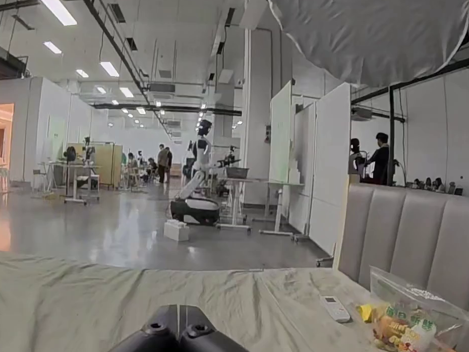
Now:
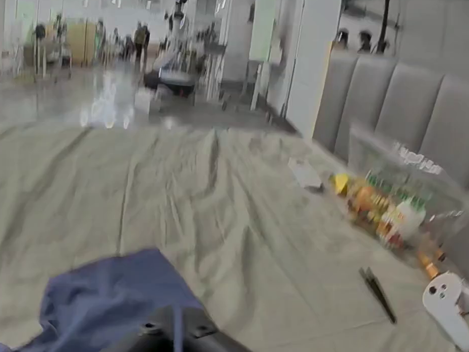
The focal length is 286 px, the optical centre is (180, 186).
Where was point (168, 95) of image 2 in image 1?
[194, 223]
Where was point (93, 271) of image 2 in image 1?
out of view
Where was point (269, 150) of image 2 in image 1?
[302, 287]
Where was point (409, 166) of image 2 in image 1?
[418, 298]
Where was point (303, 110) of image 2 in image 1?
[326, 231]
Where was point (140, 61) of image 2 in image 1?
[163, 184]
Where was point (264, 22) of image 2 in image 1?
[281, 143]
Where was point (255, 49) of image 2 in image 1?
[274, 171]
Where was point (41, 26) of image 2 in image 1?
[71, 148]
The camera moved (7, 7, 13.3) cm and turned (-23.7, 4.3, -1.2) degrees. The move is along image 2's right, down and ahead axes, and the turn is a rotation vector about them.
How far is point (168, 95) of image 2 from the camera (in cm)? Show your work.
Same point in image 1: (194, 223)
Lens distortion: small
With the camera's turn undone = (194, 223) rotated by (23.7, -4.3, 1.2) degrees = (173, 102)
Disparity in y = 102 − 95 = 7 px, too small to triangulate
Estimated depth ≈ 378.4 cm
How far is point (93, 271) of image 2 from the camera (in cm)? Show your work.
Same point in image 1: out of view, so can't triangulate
Estimated depth ≈ 33.1 cm
